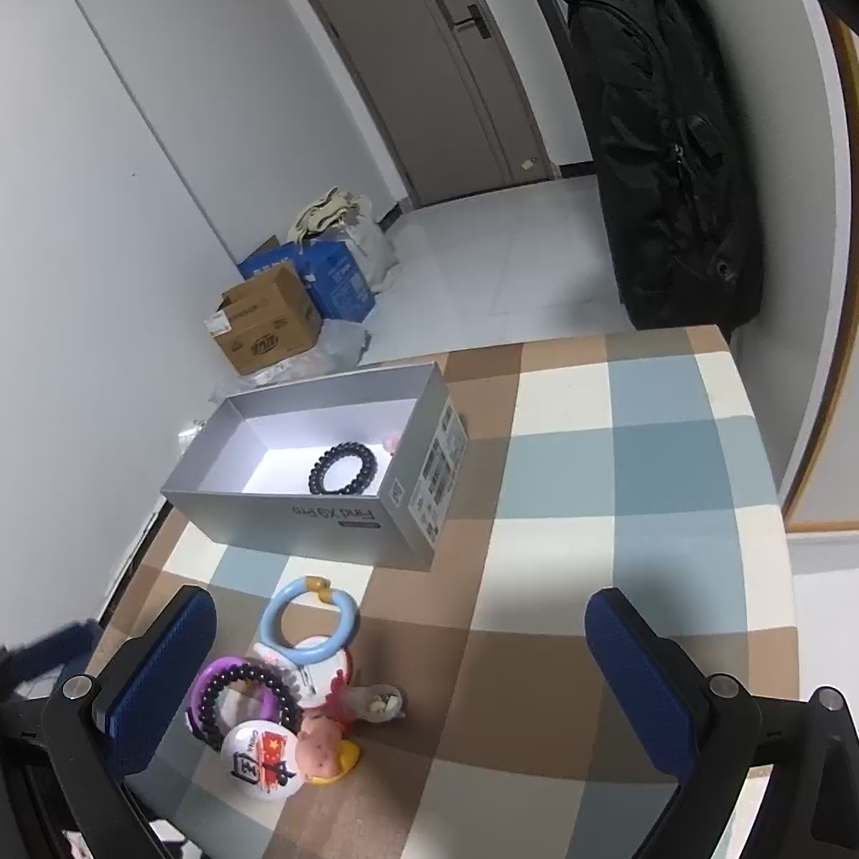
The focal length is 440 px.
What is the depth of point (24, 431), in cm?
72.6
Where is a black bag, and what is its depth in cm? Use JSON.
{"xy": [676, 184], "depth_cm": 28.2}
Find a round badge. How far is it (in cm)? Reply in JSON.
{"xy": [256, 755], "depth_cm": 16.3}
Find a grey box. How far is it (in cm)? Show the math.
Location: (212, 476)
Edge pixels: (303, 555), (324, 377)
Size in pixels = √((324 - 303)² + (555 - 377)²) = 179 px
True size ≈ 11.4 cm
Depth = focal length × true size / size in pixels = 440 × 11.4 / 179 = 28.0 cm
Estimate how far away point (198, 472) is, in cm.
29.9
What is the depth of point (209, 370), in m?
1.21
